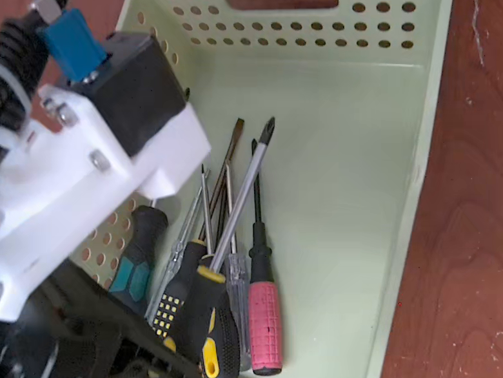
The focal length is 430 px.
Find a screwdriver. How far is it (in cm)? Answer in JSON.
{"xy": [264, 291], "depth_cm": 28.8}
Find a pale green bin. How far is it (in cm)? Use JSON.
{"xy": [341, 71], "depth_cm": 32.0}
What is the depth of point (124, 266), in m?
0.321
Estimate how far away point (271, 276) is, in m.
0.297
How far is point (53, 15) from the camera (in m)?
0.123
